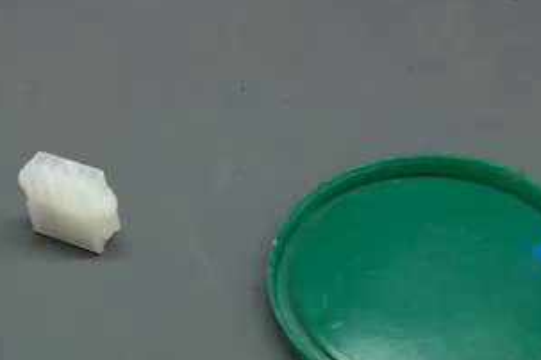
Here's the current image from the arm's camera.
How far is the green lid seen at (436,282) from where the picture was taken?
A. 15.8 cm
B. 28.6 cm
B
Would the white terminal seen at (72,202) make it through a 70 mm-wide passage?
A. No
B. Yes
B
